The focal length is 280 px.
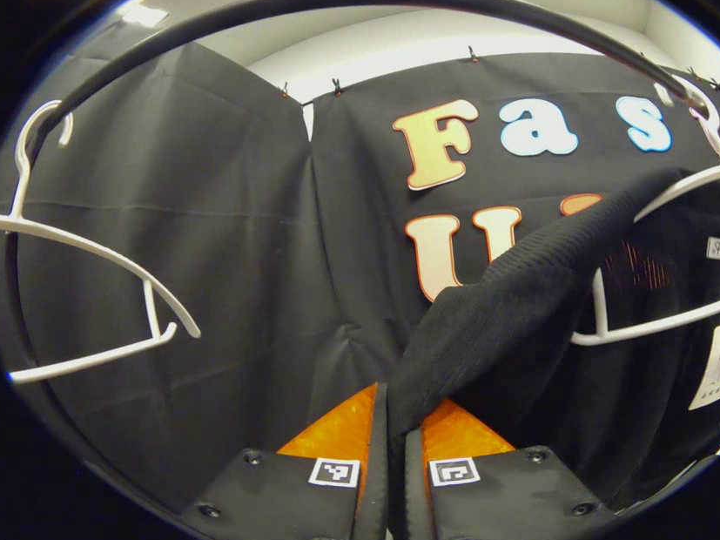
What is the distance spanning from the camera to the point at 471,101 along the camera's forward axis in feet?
2.289

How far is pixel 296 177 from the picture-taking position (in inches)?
34.45

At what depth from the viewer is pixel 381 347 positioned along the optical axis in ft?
2.777

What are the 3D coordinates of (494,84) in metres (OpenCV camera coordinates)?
(0.442, -0.727, 0.667)

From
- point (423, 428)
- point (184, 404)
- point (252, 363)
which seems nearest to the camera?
point (423, 428)

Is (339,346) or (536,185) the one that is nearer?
(536,185)

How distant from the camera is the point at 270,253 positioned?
2.361 ft

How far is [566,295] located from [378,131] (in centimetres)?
89.3

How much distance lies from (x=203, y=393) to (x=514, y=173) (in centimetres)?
97.6

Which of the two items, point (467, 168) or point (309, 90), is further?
point (309, 90)

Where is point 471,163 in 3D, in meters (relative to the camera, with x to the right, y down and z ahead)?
(0.315, -0.349, 0.700)

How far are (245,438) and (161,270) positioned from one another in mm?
454

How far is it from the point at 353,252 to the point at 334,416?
78.9 cm

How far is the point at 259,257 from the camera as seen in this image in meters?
0.686

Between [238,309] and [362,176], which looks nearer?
[238,309]

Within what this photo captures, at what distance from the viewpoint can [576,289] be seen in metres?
0.113

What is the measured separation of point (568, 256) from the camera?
4.18 inches

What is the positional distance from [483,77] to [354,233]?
79.5 centimetres

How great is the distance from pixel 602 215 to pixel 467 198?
0.648 metres

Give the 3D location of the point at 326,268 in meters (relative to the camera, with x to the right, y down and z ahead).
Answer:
(-0.112, -0.004, 0.908)

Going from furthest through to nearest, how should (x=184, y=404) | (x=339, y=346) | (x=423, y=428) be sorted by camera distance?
(x=339, y=346), (x=184, y=404), (x=423, y=428)

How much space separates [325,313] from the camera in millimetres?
859

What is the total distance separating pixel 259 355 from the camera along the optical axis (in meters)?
0.612
